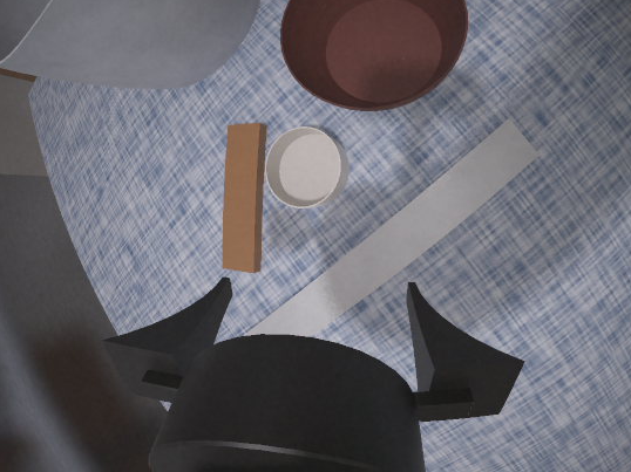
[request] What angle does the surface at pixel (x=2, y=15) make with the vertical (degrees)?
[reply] 0
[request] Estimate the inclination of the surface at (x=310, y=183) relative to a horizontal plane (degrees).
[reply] 0
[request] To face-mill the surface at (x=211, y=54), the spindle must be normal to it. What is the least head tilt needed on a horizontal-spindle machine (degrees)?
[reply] 13
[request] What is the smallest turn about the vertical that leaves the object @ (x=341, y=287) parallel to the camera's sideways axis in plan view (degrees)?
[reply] 40
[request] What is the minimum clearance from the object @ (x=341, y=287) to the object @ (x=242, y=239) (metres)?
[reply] 0.033
